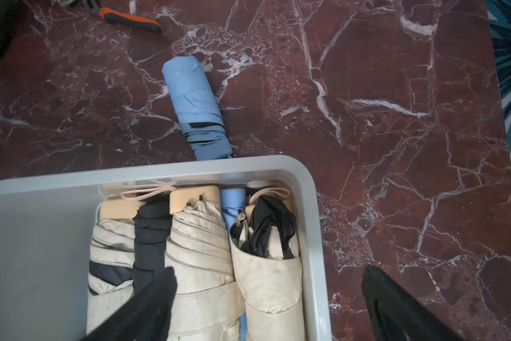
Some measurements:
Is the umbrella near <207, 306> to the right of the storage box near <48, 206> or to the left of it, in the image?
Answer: right
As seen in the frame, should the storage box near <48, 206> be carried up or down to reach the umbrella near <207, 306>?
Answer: down
